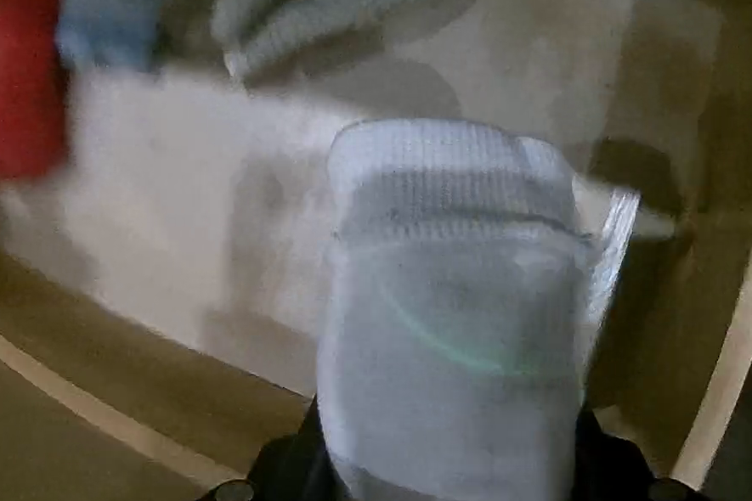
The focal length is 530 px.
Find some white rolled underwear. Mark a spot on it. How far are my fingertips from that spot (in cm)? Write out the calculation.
Where the fingertips would meet: pixel (455, 402), depth ≈ 12.9 cm
White rolled underwear: pixel (453, 353), depth ≈ 9.1 cm
Ahead = object depth - fingertip depth = 9.1 - 12.9 = -3.8 cm
Right of the fingertips ≈ -0.1 cm
Down from the fingertips ≈ -2.0 cm
Straight-line distance = √(ahead² + right² + down²) = √((-3.8)² + (-0.1)² + (-2.0)²) = 4.3 cm
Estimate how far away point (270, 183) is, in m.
0.190
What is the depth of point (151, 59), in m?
0.190
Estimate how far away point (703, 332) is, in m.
0.127
